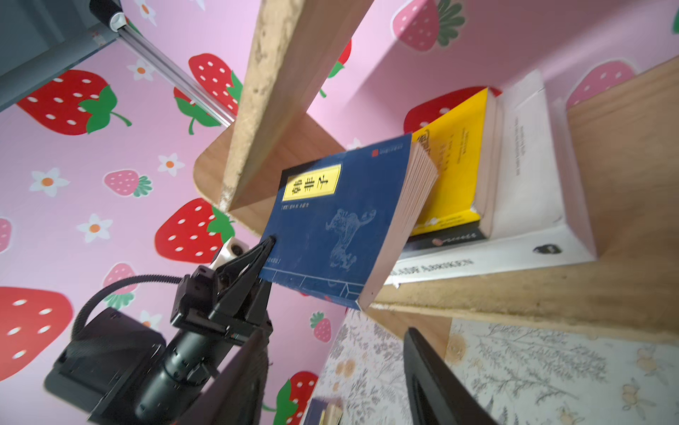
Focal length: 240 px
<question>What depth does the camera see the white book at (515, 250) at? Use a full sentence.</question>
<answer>From the lens, the white book at (515, 250) is about 16.4cm away.</answer>
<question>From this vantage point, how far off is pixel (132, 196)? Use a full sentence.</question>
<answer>Relative to the camera, pixel (132, 196) sits at a depth of 59.9cm.</answer>
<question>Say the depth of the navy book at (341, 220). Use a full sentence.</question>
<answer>The z-distance from the camera to the navy book at (341, 220) is 20.2cm.</answer>
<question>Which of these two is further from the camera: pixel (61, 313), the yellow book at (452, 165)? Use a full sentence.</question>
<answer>Of the two, pixel (61, 313) and the yellow book at (452, 165), the farther is pixel (61, 313).</answer>
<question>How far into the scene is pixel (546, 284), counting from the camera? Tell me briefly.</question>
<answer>Pixel (546, 284) is at a depth of 15.7cm.</answer>
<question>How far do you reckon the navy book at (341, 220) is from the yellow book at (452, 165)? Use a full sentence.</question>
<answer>Taking depth into account, the navy book at (341, 220) and the yellow book at (452, 165) are 10.7cm apart.</answer>
